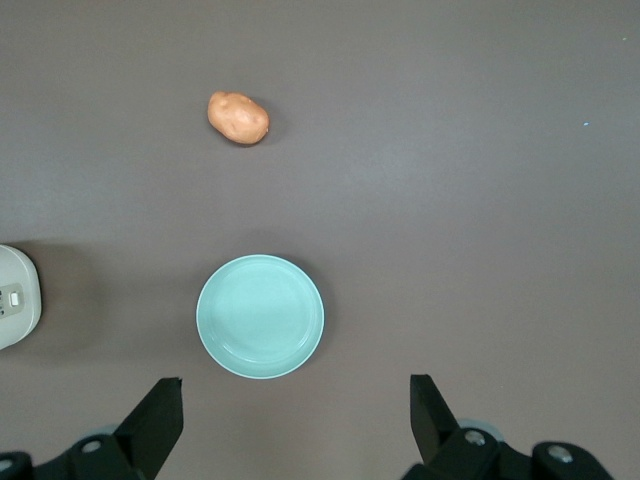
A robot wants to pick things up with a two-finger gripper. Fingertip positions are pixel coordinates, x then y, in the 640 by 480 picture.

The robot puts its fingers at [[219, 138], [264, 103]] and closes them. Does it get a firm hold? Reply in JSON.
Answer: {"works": true}

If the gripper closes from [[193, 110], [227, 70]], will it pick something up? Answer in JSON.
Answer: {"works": false, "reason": "misses"}

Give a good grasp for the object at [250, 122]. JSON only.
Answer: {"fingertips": [[224, 144], [254, 95]]}

